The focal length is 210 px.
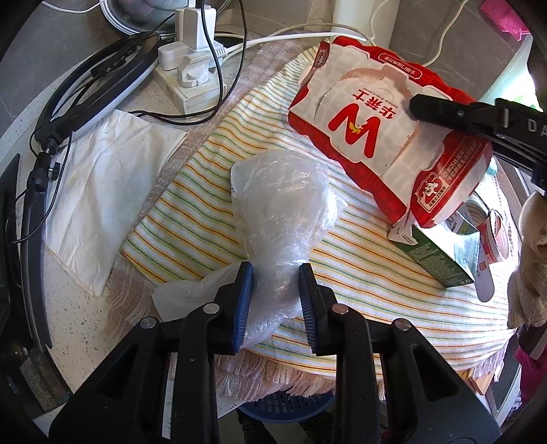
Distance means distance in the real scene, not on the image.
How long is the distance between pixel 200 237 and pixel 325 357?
0.133 m

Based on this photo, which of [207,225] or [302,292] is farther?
[207,225]

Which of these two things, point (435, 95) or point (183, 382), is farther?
point (435, 95)

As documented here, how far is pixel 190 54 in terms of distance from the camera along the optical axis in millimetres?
169

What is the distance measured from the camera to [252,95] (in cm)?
21.6

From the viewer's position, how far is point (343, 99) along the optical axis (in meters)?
0.139

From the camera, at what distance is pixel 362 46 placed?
4.70 inches

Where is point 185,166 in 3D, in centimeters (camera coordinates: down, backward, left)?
(-4.4, -16.8, 7.6)

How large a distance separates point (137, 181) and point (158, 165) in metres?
0.025

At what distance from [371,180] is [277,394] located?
188mm

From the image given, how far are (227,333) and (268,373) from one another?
0.097 m

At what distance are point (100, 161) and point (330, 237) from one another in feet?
0.796

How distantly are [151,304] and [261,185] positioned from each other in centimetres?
12.4

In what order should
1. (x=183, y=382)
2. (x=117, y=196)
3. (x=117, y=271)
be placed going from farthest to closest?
(x=117, y=196)
(x=117, y=271)
(x=183, y=382)

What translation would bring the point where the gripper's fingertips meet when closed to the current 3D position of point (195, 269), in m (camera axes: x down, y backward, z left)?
(0.002, -0.009, 0.055)

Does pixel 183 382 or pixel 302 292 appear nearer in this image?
pixel 183 382

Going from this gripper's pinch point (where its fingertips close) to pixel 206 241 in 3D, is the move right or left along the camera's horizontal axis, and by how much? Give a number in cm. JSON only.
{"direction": "left", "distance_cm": 4.9}

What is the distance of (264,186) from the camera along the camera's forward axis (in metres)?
0.155

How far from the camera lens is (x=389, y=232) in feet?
0.584

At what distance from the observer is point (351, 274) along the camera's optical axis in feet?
0.520

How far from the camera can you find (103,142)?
6.78 inches

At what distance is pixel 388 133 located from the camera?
0.121 m

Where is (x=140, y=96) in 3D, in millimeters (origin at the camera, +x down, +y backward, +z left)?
(-164, -211, 182)

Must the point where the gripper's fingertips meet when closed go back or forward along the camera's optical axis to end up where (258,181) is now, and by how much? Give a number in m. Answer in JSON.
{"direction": "forward", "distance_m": 0.028}

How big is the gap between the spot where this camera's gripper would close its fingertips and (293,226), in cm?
3.2

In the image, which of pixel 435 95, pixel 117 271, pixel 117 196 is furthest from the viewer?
pixel 117 196

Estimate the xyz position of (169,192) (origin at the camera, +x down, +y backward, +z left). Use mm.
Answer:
(-21, -158, 86)
